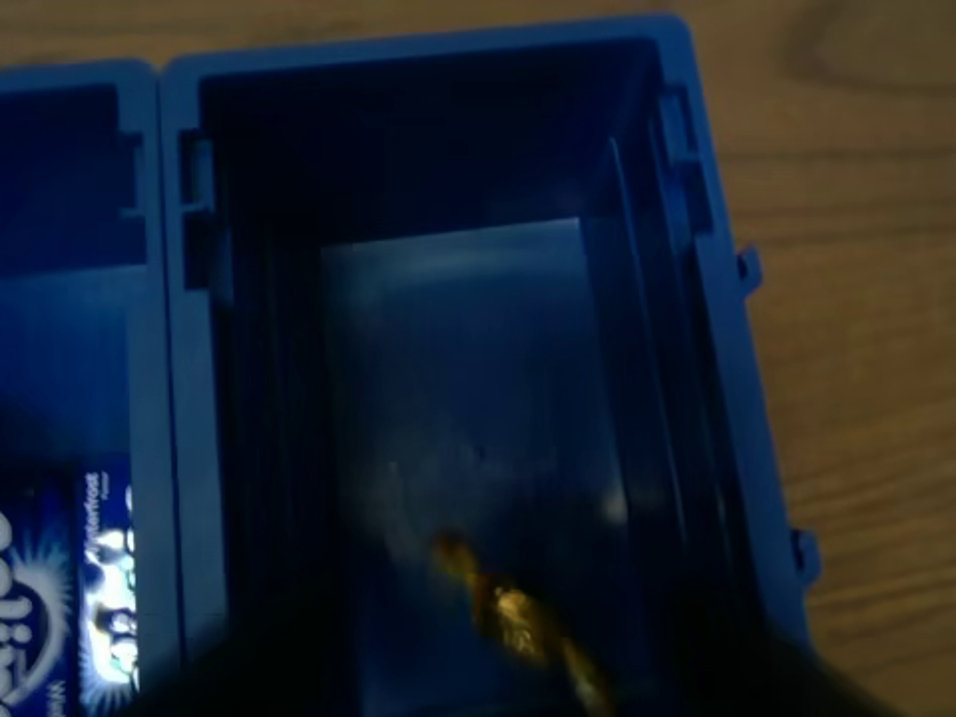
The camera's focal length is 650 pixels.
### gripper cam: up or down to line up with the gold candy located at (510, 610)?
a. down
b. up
a

